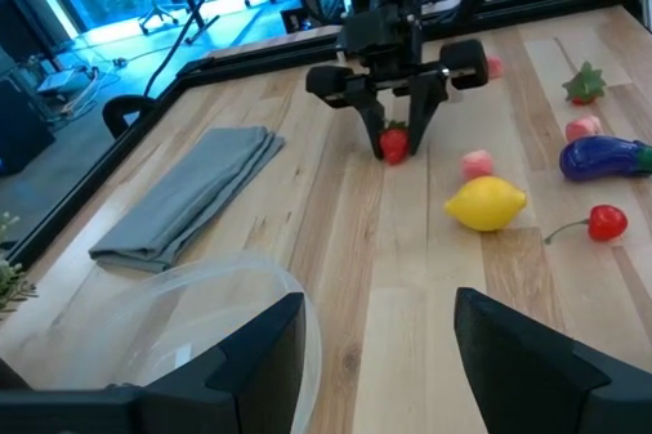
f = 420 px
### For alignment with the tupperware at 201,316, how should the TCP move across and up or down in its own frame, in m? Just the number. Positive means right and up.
[-0.129, -0.132]

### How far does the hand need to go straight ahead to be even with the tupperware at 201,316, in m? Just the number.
0.216

